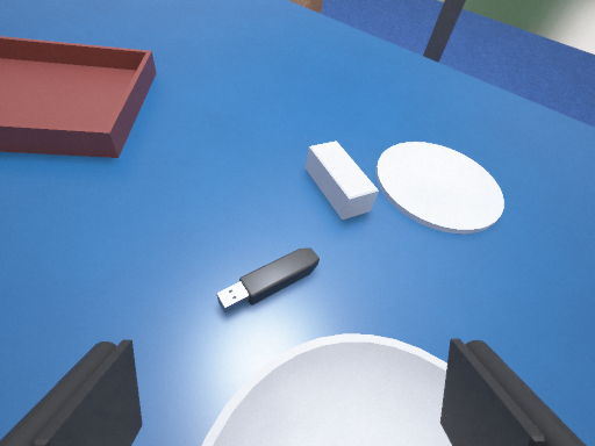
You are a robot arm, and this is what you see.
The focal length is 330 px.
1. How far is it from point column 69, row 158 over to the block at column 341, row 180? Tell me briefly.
roughly 0.163 meters
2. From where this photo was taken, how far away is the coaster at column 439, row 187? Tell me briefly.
About 0.218 meters from the camera.
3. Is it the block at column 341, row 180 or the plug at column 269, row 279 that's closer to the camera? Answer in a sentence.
The plug is closest.
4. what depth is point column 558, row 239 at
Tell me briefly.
Somewhere near 0.205 meters.
